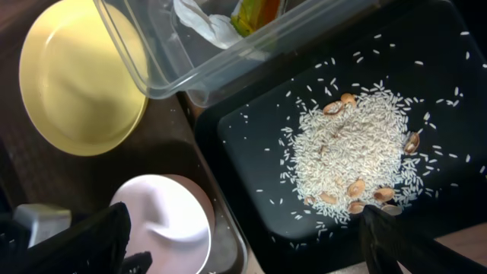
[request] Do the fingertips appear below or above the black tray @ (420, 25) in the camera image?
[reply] below
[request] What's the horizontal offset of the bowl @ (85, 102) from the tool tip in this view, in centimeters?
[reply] left 20.0 centimeters
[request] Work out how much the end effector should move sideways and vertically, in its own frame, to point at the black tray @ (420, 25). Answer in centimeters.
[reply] right 15.9 centimeters / up 7.0 centimeters
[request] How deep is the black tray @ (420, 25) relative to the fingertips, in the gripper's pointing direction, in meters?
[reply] approximately 0.169 meters
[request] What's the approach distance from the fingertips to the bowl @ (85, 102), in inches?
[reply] approximately 9.0 inches
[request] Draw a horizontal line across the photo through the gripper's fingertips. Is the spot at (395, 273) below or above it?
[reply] below
